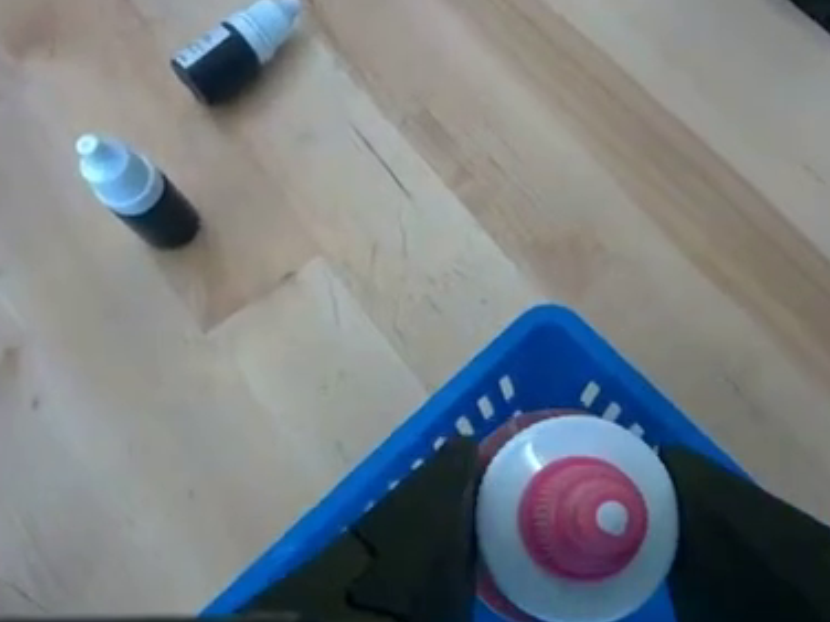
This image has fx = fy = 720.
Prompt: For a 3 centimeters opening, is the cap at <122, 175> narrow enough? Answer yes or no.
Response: Yes

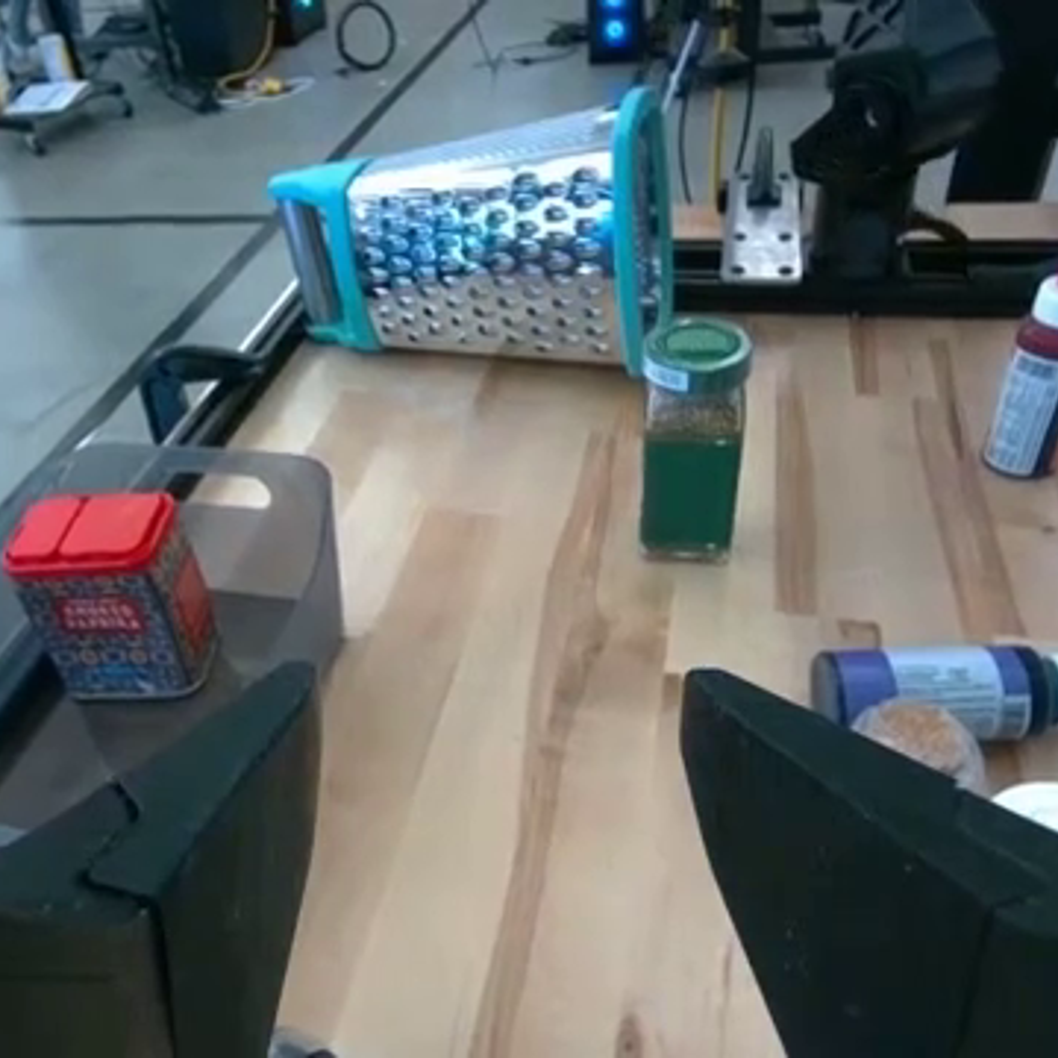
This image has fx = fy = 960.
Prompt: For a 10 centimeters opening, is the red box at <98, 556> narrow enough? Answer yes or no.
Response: Yes

